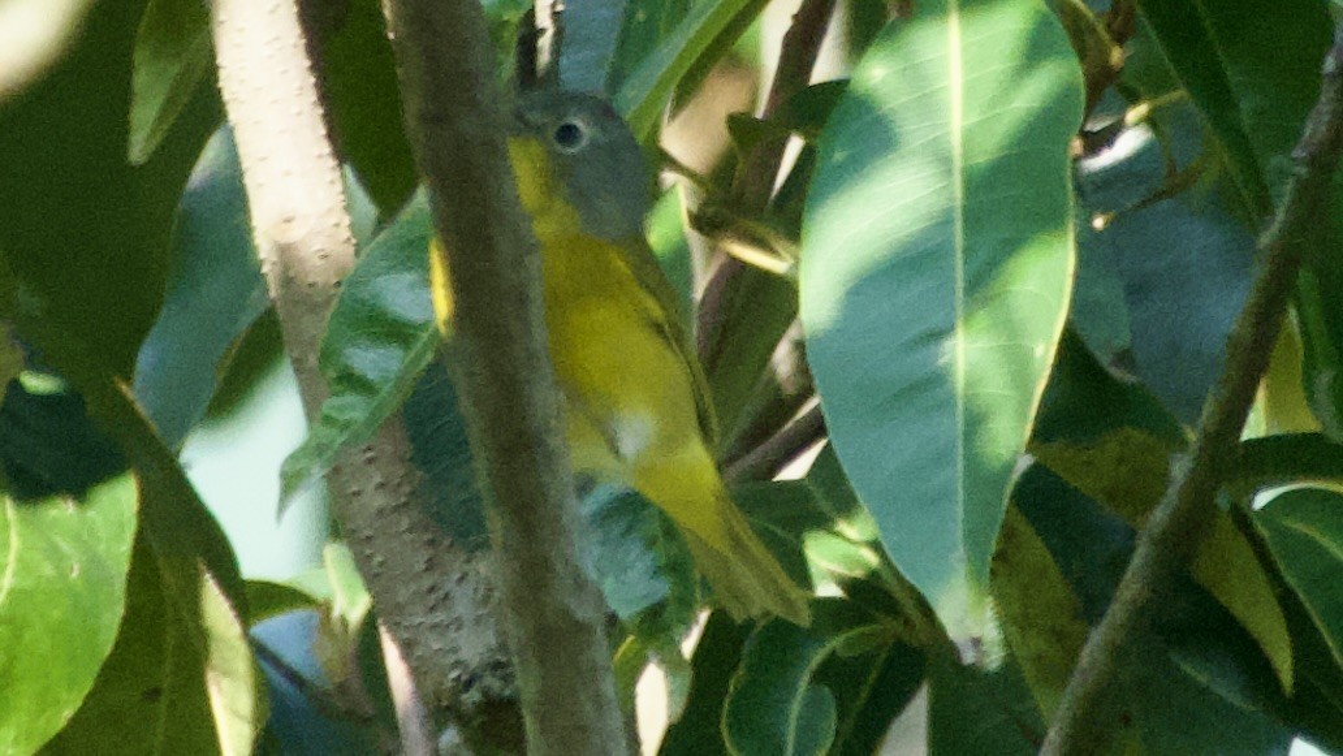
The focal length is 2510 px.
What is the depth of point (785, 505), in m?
0.47
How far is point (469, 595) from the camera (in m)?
0.41
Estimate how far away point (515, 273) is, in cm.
30.3
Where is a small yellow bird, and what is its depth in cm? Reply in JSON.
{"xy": [627, 345], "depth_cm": 44.4}
